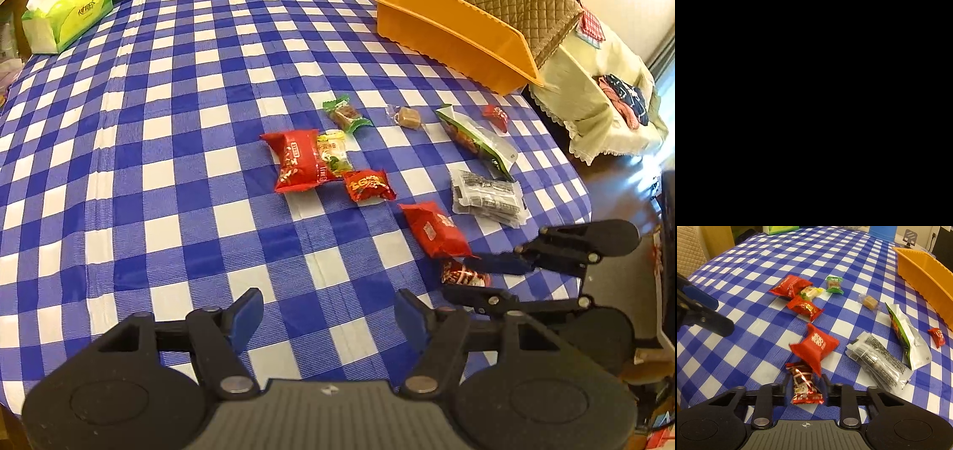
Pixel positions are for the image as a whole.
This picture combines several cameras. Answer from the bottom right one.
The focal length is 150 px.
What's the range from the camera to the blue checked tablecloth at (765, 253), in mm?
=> 367 millimeters.
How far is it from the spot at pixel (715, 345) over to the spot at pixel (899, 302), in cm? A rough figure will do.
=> 34 centimeters.
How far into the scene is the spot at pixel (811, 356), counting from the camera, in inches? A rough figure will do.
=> 6 inches.
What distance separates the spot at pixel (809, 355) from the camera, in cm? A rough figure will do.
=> 16 centimeters.
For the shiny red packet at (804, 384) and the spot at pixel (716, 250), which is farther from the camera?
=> The spot at pixel (716, 250).
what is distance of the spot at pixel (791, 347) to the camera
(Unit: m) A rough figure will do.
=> 0.17 meters.
